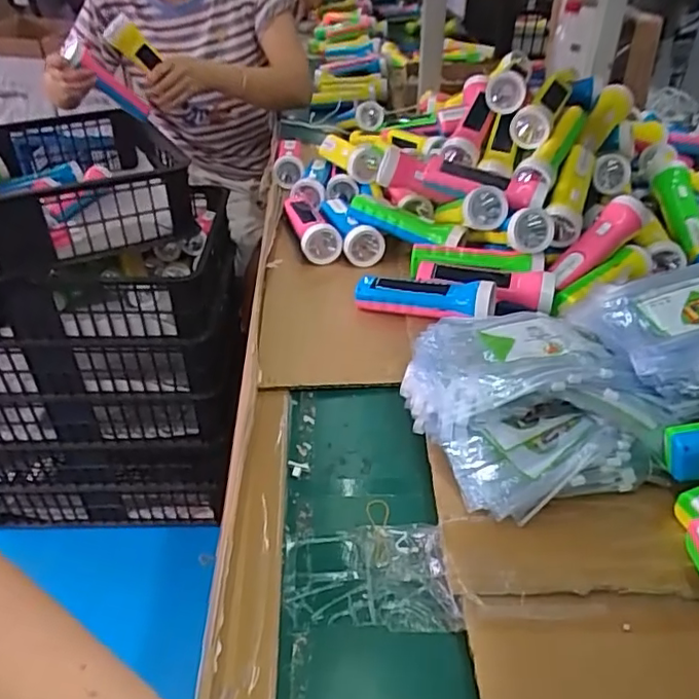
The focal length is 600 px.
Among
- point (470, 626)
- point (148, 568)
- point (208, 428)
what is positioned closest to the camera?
point (470, 626)

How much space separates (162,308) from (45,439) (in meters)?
0.414

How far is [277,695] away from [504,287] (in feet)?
1.571

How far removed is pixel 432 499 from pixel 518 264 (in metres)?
0.346

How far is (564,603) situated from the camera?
0.425 metres

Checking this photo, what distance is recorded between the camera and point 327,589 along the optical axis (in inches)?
18.01

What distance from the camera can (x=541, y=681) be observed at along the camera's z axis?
393 millimetres

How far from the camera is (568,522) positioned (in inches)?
18.38

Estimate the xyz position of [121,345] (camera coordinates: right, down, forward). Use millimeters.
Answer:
(-402, -6, 1064)

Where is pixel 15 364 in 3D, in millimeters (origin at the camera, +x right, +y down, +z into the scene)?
(-600, 27, 1084)

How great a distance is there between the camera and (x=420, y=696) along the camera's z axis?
39.1 cm

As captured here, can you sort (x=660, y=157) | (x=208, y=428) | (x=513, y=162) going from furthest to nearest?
(x=208, y=428) > (x=660, y=157) > (x=513, y=162)

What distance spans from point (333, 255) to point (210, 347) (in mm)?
351

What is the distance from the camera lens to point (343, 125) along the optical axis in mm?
1212

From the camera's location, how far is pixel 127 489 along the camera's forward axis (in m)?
1.294

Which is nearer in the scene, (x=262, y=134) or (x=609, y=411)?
(x=609, y=411)

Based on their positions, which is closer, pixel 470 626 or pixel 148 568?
pixel 470 626

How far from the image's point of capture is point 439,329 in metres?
0.622

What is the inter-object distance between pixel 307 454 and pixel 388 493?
0.088 meters

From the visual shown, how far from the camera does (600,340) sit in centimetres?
54.9

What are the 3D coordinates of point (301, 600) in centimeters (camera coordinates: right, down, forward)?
(-3.6, 18.8, 45.2)

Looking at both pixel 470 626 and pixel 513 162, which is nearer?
pixel 470 626
